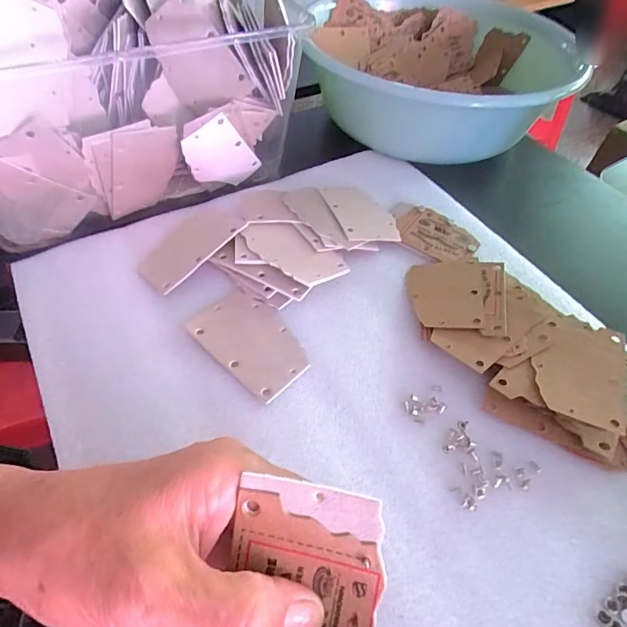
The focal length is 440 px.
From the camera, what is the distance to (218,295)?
33.2 cm

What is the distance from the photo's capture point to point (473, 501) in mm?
245

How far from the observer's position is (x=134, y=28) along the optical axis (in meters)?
0.357

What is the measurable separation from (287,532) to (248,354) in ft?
0.506

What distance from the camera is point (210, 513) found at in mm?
154

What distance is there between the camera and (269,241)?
0.344 m

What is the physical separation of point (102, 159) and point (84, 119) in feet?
0.134

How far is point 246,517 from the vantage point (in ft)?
0.520

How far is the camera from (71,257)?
0.358 m

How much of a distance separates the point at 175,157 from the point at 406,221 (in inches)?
8.41

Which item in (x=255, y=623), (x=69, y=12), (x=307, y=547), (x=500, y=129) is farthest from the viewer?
(x=500, y=129)

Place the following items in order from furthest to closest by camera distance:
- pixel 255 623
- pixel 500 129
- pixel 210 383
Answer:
pixel 500 129, pixel 210 383, pixel 255 623

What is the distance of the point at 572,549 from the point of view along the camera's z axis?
233 mm

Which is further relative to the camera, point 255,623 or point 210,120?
point 210,120

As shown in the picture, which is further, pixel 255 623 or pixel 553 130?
pixel 553 130

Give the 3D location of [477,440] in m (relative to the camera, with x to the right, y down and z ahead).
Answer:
(0.101, 0.078, 0.266)

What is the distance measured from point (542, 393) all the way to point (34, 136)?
37.5cm

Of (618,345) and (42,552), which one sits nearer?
(42,552)

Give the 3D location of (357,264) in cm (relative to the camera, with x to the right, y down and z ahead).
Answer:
(3.6, -3.9, 35.1)

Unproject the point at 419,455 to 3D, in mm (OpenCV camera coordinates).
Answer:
(63, 85, 262)

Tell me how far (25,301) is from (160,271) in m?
0.099

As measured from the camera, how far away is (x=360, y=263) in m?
0.352

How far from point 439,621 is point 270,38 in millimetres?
378
